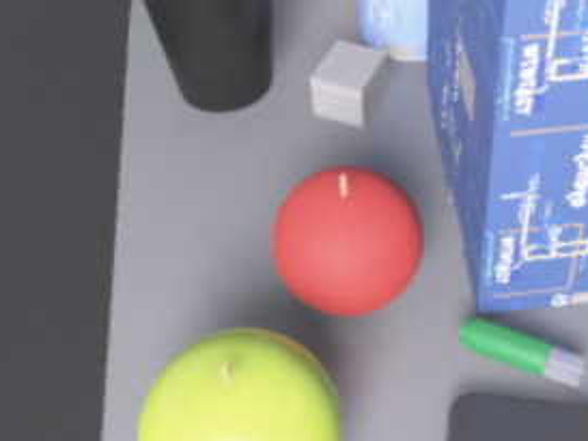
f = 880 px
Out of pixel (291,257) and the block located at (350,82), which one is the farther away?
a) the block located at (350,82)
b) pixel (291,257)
a
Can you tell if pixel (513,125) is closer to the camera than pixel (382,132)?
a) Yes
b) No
a
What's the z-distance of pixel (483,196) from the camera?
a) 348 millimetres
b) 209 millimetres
a
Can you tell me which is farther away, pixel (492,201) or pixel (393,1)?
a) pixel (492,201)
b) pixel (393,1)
b
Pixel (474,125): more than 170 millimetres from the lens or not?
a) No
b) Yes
b
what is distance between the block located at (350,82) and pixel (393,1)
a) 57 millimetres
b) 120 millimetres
a
